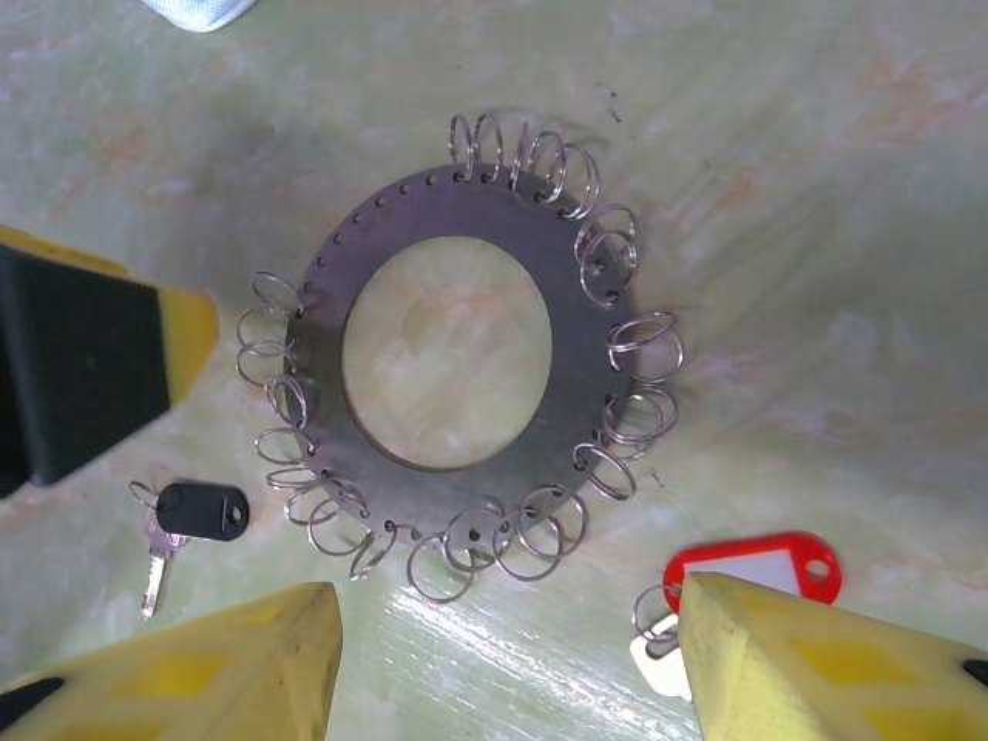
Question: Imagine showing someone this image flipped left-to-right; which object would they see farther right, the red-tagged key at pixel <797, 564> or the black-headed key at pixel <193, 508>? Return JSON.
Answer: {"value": "the black-headed key"}

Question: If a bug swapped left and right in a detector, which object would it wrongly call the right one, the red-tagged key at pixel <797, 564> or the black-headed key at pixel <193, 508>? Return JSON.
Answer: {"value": "the black-headed key"}

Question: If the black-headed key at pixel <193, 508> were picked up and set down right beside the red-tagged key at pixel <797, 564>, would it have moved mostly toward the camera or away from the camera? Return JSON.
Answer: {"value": "toward the camera"}

